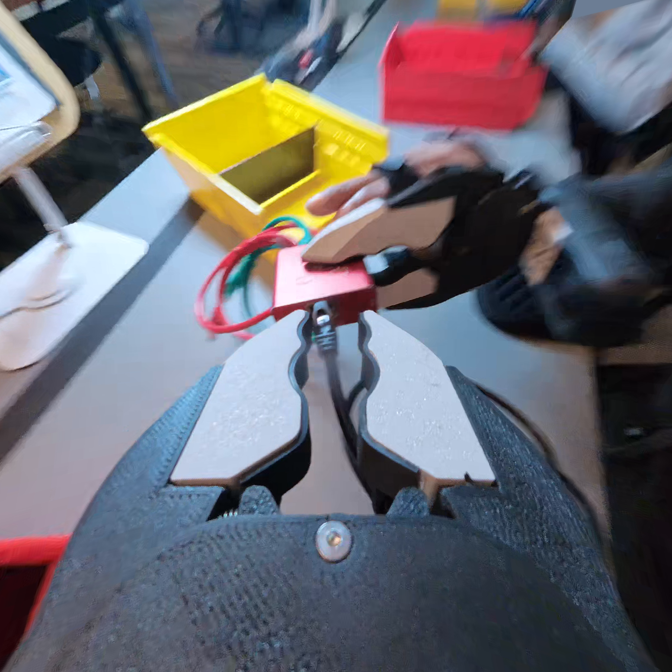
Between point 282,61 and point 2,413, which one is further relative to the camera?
point 282,61

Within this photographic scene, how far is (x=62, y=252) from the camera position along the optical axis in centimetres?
44.2

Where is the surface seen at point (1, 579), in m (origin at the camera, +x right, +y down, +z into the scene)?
(-0.235, 0.172, 0.211)

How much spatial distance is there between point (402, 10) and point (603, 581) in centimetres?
149.2

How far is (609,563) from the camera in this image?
0.249 metres

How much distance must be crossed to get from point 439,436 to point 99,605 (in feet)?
0.221

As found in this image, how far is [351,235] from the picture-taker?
170 millimetres

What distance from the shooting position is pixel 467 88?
0.547 metres

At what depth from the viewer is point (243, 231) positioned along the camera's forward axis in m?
0.433

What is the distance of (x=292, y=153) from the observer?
0.467 metres

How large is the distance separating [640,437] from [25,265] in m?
0.761

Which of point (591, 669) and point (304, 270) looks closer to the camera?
point (591, 669)

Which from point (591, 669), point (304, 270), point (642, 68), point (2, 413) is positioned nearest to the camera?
point (591, 669)

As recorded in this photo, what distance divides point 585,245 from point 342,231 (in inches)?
4.93

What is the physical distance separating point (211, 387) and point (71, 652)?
5.4 cm

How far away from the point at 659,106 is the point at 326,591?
3.465 feet

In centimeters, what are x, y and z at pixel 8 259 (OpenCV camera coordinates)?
(-154.0, -35.7, 140.7)

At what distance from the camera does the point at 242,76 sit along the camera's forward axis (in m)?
2.406

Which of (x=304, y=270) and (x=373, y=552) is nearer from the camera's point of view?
(x=373, y=552)

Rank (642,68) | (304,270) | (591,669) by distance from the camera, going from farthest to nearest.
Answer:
1. (642,68)
2. (304,270)
3. (591,669)

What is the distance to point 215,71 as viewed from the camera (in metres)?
2.467

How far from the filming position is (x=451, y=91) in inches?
21.90

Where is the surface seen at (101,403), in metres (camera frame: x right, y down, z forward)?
(-0.259, 0.075, 0.330)
